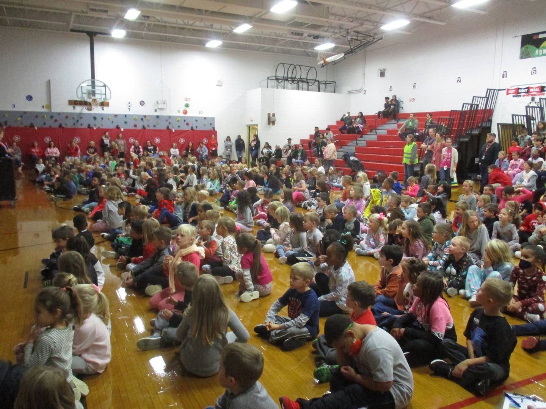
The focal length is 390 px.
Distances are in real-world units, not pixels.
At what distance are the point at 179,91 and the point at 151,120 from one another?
80.0 inches

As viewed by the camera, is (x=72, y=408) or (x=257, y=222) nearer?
(x=72, y=408)

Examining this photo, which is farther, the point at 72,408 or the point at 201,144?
the point at 201,144

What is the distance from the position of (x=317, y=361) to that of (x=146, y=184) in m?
8.24

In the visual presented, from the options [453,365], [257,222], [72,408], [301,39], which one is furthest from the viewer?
[301,39]

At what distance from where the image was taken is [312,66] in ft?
70.9

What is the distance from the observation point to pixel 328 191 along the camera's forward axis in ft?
30.4

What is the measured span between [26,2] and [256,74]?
35.2ft

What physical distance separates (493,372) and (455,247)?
1.74 meters

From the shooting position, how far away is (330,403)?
237cm

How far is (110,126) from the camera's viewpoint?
17.8m

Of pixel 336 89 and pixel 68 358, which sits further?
pixel 336 89

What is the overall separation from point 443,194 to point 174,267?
556 centimetres

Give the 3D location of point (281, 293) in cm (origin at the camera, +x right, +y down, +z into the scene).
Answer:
(9, 103, 454)

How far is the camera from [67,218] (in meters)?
8.05

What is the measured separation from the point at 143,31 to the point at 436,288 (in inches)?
669

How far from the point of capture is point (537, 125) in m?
11.1

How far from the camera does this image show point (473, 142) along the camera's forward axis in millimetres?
13352

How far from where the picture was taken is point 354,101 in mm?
20906

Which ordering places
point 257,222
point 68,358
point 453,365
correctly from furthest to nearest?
point 257,222, point 453,365, point 68,358

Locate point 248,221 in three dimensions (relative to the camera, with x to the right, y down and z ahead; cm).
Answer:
(-41, 29, 675)

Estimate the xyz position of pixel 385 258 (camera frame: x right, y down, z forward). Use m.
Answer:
(1.12, 0.53, 3.90)

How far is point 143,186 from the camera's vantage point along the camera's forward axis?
10.6 m
